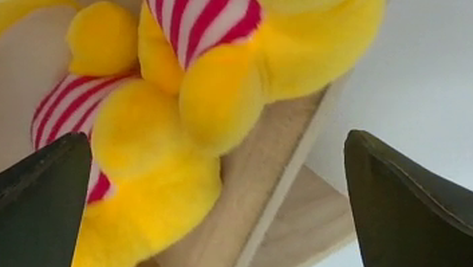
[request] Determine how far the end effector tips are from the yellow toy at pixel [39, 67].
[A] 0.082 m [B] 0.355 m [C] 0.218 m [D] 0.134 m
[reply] D
